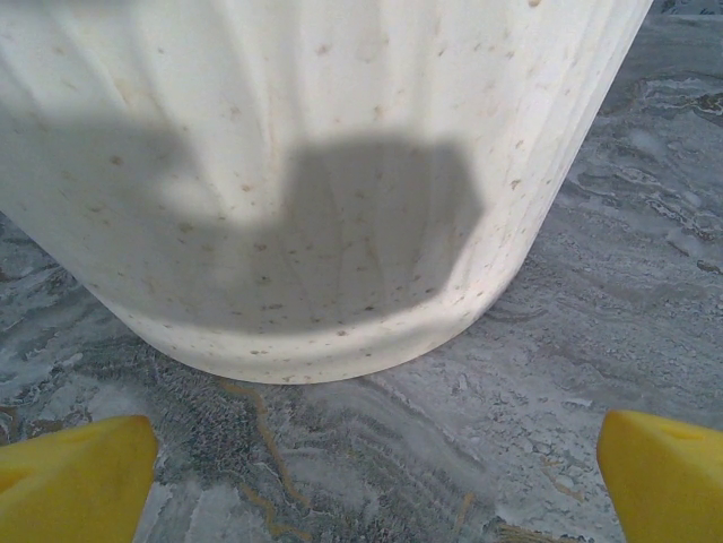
How much is the distance from the point at x=243, y=303 to the point at x=476, y=248 in centimetres? Answer in JSON.
=> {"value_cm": 6.1}
How much is the distance from the point at x=273, y=339 to the point at x=669, y=62 in centimetres? Answer in JSON.
=> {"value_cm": 33.0}
How much is the distance from the point at x=181, y=208 to the point at x=677, y=304 in centimetres? Answer in JSON.
=> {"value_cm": 19.2}
